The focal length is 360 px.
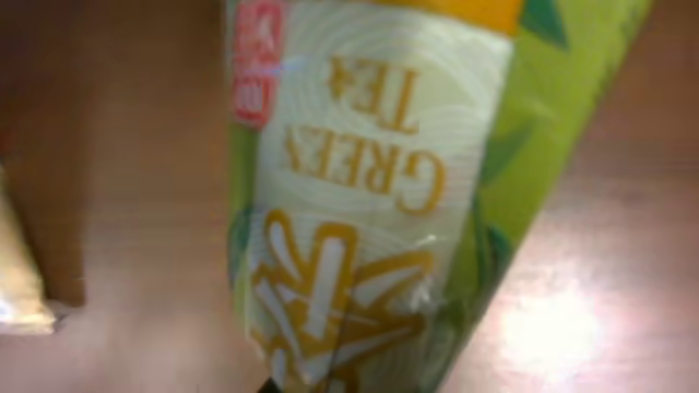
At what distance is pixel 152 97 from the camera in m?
0.248

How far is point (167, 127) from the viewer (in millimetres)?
252

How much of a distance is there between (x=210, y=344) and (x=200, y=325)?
0.059ft

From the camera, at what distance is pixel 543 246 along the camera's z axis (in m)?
0.245

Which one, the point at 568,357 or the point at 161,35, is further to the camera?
the point at 568,357

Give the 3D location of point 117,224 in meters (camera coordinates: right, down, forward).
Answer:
(-0.178, 0.023, 0.273)

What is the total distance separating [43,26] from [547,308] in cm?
40.9

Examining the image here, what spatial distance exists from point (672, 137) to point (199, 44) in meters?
0.312

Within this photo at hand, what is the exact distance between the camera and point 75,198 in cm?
27.2

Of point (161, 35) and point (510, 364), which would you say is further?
point (510, 364)

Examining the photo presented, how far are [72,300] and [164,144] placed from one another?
16.4 cm

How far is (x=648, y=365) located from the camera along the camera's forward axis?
0.258 m

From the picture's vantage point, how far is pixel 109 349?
0.302 metres

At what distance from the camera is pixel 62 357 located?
309mm

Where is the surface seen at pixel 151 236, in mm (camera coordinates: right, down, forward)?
(-151, 32, 273)

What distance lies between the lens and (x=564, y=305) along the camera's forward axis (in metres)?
0.253

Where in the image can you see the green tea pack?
(371, 197)

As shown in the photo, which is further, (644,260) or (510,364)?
(510,364)
